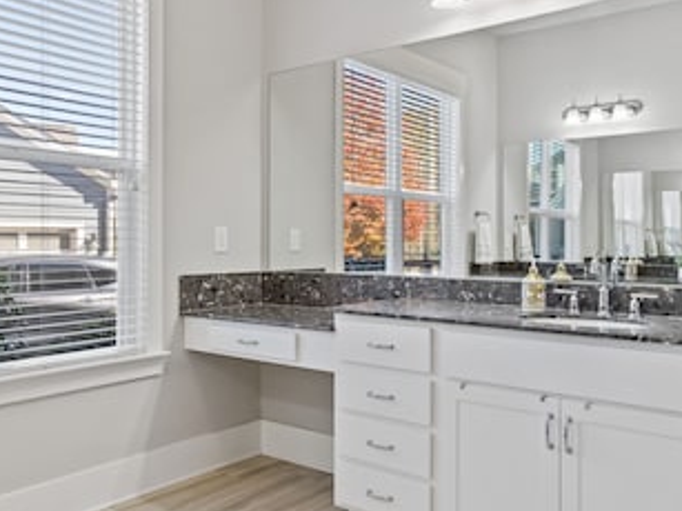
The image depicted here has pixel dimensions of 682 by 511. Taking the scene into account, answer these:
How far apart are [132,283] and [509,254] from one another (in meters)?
1.62

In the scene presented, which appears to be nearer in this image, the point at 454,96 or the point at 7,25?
the point at 7,25

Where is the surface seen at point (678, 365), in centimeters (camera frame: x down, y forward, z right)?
(30, 197, 92)

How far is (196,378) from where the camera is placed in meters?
3.30

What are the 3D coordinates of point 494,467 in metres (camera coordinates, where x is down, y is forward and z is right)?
(0.68, 2.30, 0.49)

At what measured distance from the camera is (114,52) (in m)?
2.87

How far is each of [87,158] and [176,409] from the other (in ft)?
4.01

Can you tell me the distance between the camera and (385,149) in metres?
3.30

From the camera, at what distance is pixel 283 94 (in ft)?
11.6

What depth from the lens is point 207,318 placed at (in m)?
3.15

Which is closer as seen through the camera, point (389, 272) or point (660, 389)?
point (660, 389)

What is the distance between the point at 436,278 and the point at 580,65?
3.41 ft

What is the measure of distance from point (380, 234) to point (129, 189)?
46.0 inches

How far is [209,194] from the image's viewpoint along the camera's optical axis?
10.8ft

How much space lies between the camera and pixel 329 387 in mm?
3409

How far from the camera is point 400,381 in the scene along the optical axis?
2.50 metres

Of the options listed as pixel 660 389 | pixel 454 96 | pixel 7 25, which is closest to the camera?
pixel 660 389

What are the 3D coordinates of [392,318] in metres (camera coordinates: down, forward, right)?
(0.22, 2.51, 0.18)

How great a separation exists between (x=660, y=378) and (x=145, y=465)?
83.7 inches

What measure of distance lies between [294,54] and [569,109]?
1.41m

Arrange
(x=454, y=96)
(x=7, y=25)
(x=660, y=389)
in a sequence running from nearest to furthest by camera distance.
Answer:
(x=660, y=389), (x=7, y=25), (x=454, y=96)

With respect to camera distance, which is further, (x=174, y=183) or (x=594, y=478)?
(x=174, y=183)

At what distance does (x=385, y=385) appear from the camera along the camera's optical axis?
254 centimetres
